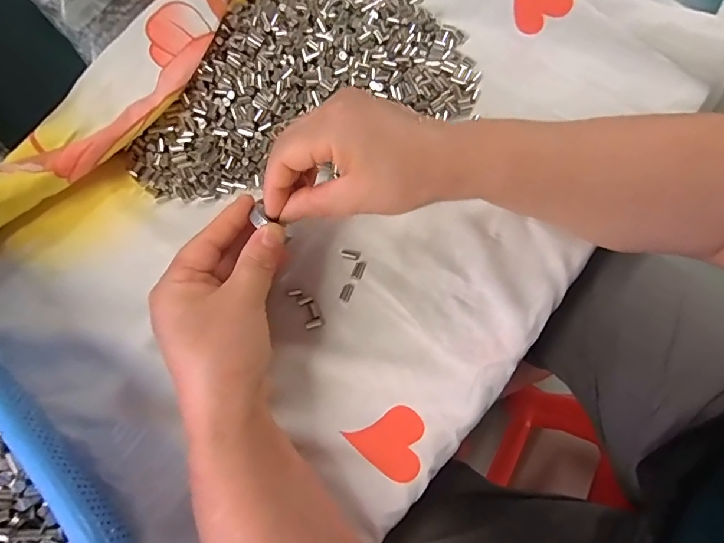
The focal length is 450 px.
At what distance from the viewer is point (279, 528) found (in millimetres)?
215

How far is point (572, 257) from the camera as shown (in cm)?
31.4

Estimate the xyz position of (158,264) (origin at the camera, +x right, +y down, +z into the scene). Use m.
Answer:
(-0.142, -0.005, 0.315)

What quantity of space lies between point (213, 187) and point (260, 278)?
11.7cm

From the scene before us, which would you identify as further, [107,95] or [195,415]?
[107,95]

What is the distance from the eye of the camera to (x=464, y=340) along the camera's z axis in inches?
11.64

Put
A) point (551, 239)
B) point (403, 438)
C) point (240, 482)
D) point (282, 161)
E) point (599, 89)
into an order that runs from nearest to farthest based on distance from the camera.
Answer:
point (240, 482), point (282, 161), point (403, 438), point (551, 239), point (599, 89)

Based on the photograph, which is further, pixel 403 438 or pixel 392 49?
pixel 392 49

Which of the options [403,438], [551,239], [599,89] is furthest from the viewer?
[599,89]

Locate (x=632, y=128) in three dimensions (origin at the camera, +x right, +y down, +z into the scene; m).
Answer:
(0.160, -0.084, 0.271)

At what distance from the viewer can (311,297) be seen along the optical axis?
0.308m

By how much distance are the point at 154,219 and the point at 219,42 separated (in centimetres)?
15.1

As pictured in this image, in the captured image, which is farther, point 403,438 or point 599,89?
point 599,89

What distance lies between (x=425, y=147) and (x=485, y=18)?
0.684 ft

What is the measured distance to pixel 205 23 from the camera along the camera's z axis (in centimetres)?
33.5

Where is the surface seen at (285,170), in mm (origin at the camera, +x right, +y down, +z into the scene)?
(-42, -55, 246)

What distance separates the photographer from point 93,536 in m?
0.204

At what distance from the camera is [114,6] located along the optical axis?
0.347 metres

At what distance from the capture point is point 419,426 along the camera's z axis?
280mm

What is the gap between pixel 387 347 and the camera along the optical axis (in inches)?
11.57

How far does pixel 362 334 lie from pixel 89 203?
22.3 cm

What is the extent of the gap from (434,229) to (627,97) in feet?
0.618

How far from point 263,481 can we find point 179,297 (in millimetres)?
103
